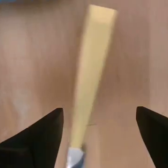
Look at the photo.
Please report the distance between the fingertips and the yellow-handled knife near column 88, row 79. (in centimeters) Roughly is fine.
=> 3 centimeters away.
